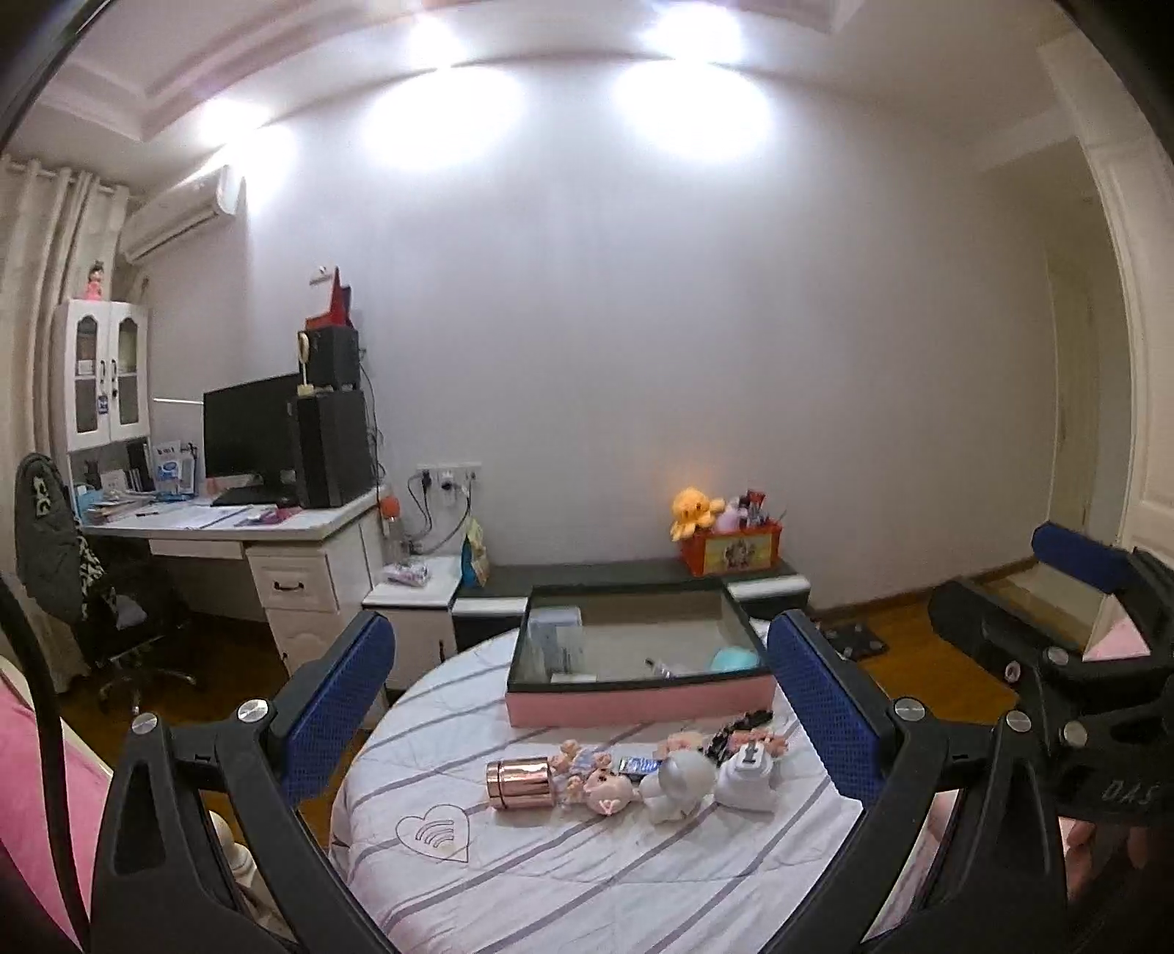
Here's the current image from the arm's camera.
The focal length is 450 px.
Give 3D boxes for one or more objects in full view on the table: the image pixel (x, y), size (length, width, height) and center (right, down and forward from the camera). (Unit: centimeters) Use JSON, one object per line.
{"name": "pink doll figurine", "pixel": [607, 793], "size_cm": [3.4, 3.2, 2.7], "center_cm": [1.8, 25.4, 29.3]}
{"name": "rose gold cylinder", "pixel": [513, 784], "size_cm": [5.1, 2.9, 3.8], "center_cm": [-5.2, 25.0, 29.8]}

